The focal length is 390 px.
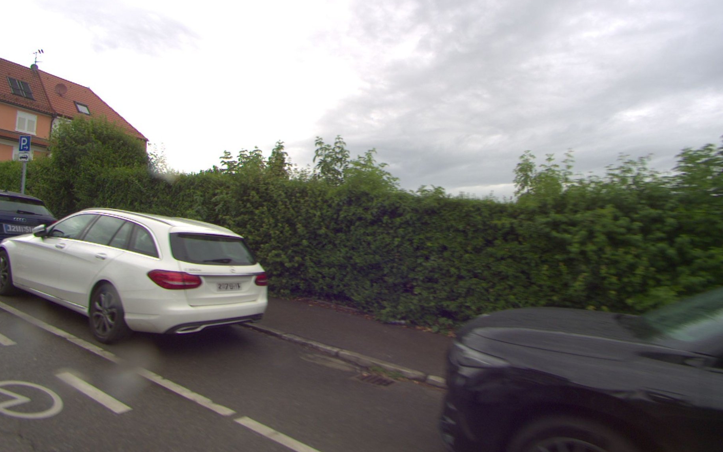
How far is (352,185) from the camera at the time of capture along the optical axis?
773 cm

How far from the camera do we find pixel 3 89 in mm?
34153

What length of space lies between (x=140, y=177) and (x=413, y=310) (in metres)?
8.38

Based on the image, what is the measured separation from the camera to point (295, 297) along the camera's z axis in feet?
26.1

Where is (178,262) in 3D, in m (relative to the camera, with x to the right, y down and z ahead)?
(-1.95, 0.38, 4.13)

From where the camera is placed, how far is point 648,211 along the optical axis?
5.14m

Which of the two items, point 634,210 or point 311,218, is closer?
point 634,210

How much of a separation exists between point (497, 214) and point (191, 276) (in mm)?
4574

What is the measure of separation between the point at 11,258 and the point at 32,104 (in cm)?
4074

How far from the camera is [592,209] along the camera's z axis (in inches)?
218

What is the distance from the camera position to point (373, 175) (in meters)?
8.07

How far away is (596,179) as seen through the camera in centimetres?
557

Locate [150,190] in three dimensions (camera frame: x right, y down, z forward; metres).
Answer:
(-5.62, -0.92, 10.38)

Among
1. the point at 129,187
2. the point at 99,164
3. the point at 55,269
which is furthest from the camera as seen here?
the point at 99,164

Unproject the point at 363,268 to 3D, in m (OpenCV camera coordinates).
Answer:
(0.03, 0.77, 7.29)

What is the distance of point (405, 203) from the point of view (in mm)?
6924

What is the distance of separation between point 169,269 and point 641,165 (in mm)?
6424

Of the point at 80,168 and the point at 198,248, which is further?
the point at 80,168

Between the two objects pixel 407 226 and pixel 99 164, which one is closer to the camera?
pixel 407 226

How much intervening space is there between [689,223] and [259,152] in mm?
9131

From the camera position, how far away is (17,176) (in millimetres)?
13735

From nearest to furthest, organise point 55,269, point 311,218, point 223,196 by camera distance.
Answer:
1. point 55,269
2. point 311,218
3. point 223,196

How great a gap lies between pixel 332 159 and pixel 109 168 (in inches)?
304
